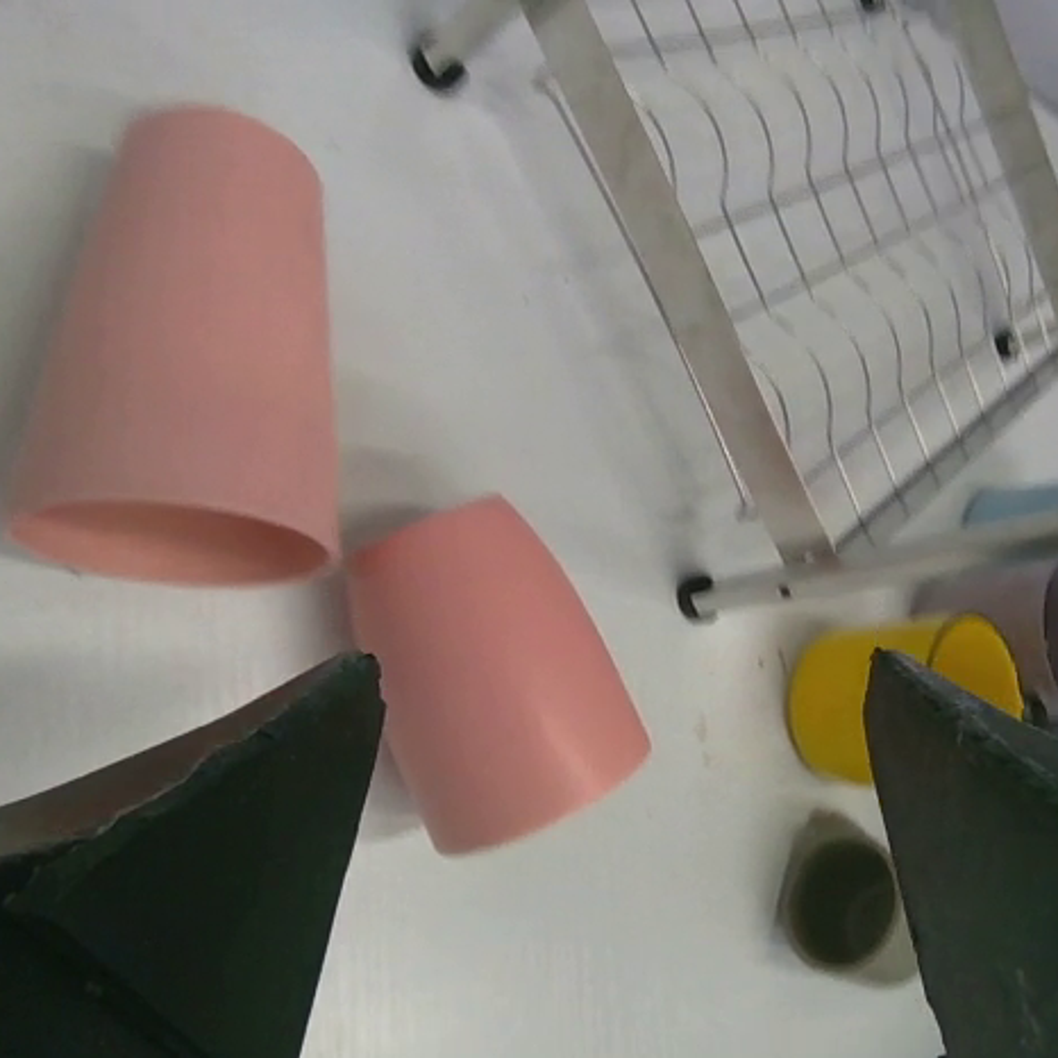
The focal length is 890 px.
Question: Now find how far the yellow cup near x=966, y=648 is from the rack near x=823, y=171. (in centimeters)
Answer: Roughly 28.4cm.

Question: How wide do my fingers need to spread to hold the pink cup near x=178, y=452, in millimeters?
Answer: Roughly 72mm.

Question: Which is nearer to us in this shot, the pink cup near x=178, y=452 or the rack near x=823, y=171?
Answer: The pink cup.

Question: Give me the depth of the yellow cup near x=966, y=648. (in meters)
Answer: Roughly 0.444m.

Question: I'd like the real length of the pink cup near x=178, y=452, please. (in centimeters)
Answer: Roughly 13.9cm.

